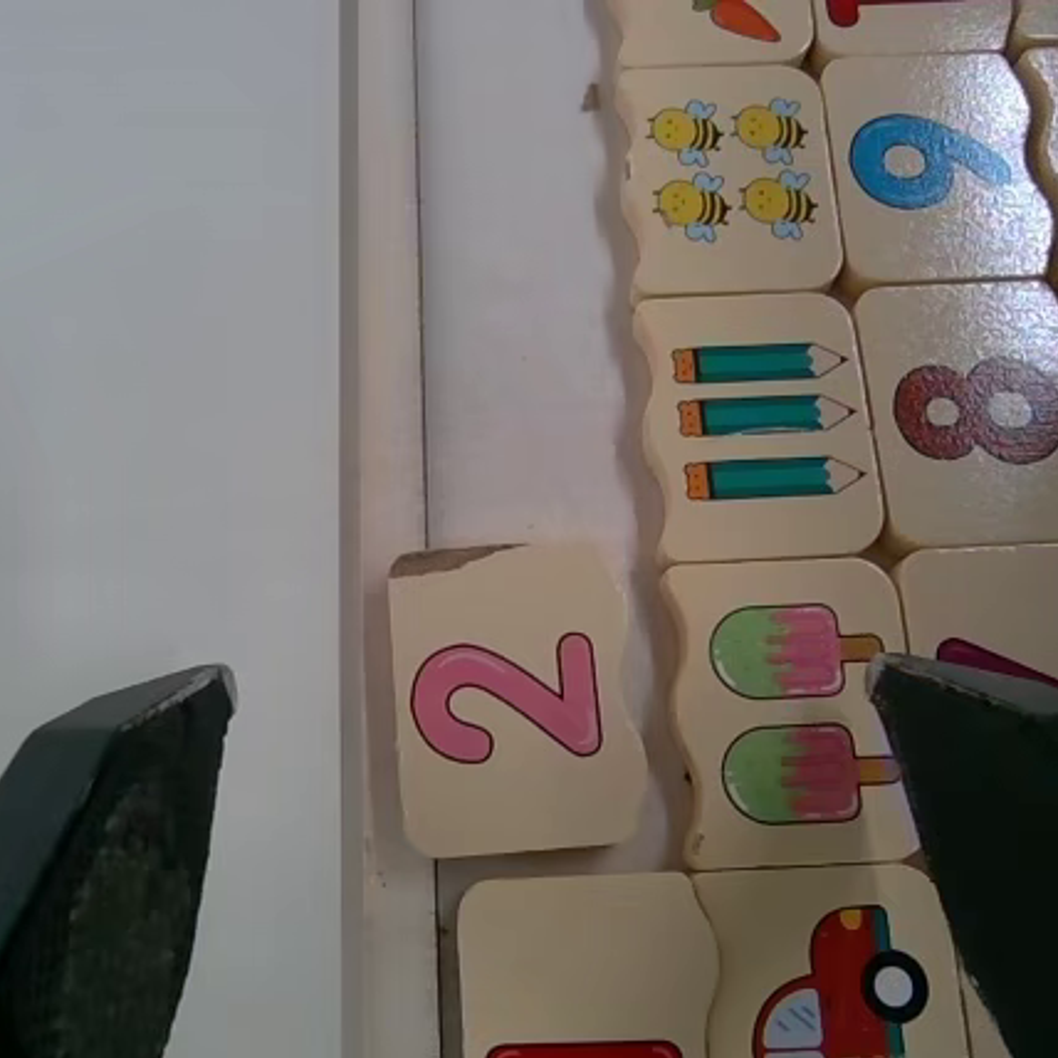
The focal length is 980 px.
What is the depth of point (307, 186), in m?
0.139
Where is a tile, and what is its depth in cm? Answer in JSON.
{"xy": [522, 755], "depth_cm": 11.5}
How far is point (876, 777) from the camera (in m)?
0.111
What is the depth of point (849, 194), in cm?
13.0
